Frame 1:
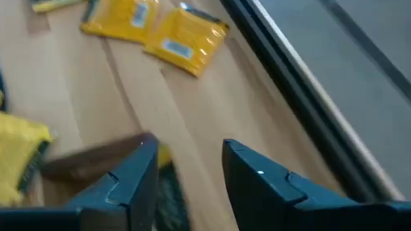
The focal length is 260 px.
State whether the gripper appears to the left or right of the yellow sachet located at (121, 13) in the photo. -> right
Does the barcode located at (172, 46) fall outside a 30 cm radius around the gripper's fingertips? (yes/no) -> no
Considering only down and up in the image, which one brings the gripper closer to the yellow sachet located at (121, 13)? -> up
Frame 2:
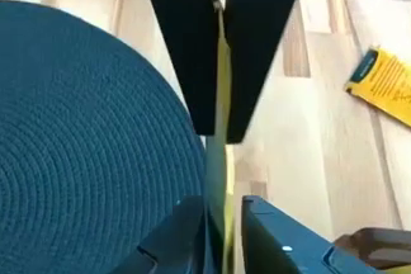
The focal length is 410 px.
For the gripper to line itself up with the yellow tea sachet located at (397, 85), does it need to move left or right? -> right
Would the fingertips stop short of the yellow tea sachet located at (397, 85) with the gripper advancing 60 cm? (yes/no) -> no
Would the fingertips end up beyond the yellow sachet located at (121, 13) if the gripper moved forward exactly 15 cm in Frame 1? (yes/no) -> no
